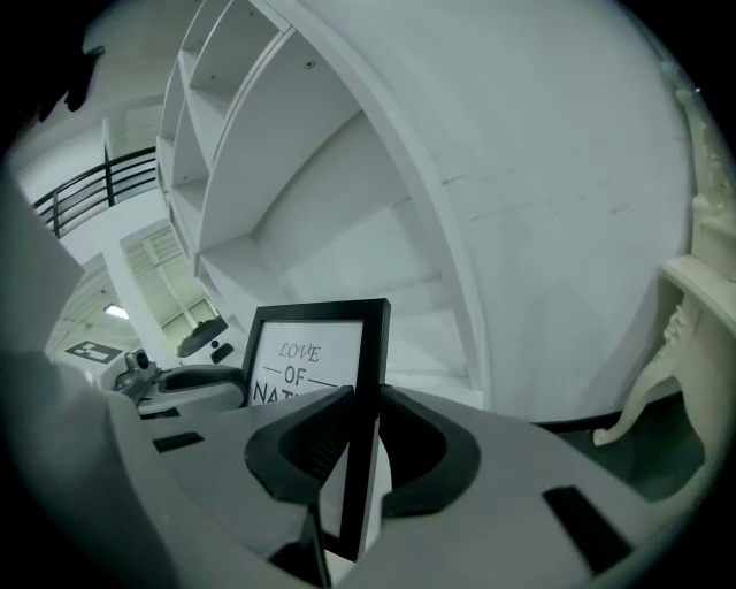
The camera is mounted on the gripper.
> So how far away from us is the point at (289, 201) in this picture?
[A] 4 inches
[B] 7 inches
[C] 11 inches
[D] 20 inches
D
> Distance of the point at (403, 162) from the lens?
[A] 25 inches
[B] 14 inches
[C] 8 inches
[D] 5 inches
D
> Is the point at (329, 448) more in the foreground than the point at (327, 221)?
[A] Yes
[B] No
A
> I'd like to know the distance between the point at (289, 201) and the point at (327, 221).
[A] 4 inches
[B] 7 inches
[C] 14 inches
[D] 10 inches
B
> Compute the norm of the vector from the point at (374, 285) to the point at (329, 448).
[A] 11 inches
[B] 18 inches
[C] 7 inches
B
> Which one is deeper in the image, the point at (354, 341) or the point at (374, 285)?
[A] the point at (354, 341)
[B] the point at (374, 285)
B
